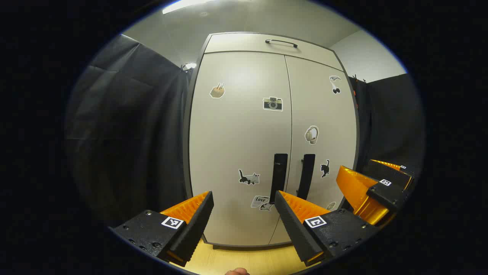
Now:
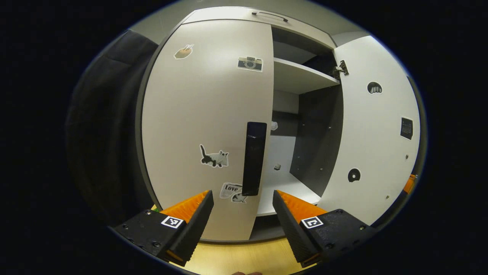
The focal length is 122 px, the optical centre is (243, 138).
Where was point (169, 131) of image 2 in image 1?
[213, 158]
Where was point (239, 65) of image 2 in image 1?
[265, 106]
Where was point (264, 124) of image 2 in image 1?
[286, 154]
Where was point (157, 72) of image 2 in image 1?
[197, 109]
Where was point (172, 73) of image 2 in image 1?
[211, 111]
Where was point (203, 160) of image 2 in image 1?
[241, 180]
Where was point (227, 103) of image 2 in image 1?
[258, 138]
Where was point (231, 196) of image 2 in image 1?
[259, 206]
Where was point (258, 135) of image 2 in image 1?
[282, 162]
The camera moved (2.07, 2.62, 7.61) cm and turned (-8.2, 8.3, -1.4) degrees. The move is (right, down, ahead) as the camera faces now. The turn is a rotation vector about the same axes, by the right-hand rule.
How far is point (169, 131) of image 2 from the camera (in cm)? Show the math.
In image 1: (213, 158)
Lens distortion: too large to triangulate
Estimated depth ≈ 18.0 cm
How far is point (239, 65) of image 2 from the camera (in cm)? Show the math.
In image 1: (265, 106)
Lens distortion: too large to triangulate
Estimated depth ≈ 17.7 cm
